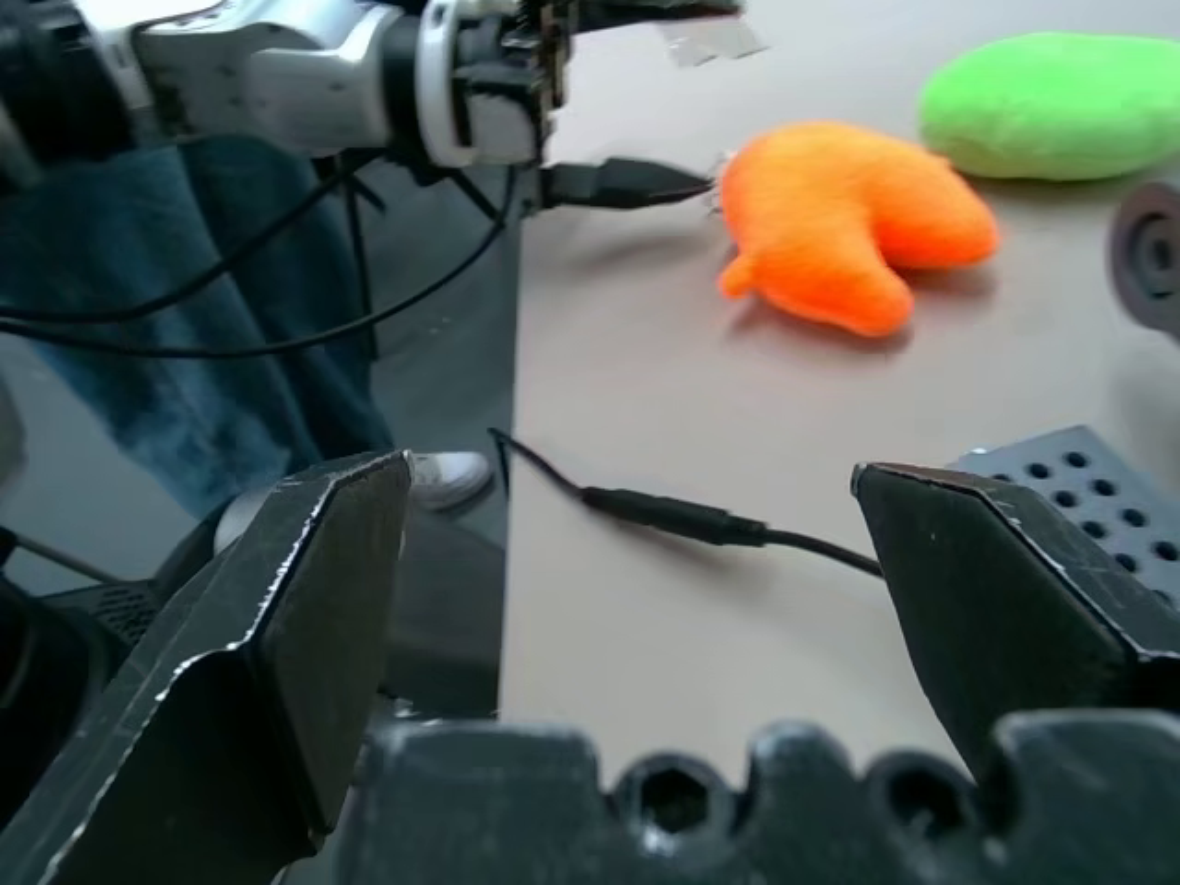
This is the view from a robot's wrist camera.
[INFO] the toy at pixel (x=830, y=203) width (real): 103 millimeters
